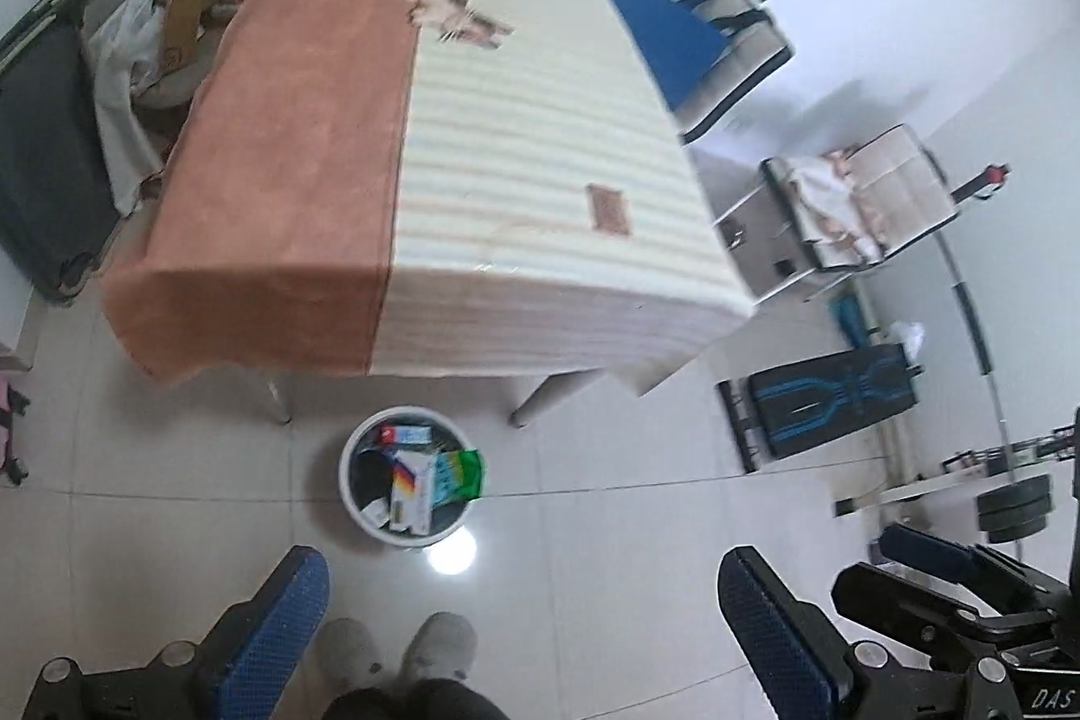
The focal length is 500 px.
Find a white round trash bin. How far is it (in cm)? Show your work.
Position in the image: (355, 505)
Edge pixels: (357, 426), (459, 528)
Span in pixels = √((459 - 357)² + (528 - 426)²) = 144 px
True span ≈ 23.7 cm
Distance from the camera = focal length · true span / span in pixels = 500 · 23.7 / 144 = 82.3 cm
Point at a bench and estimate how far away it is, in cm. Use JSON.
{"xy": [823, 401], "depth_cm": 139.4}
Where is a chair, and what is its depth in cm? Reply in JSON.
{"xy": [726, 46], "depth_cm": 95.2}
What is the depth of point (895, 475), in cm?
165.9
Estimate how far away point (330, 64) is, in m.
0.475
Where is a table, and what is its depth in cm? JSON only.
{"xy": [516, 183], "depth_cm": 49.8}
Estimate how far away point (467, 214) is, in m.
0.464
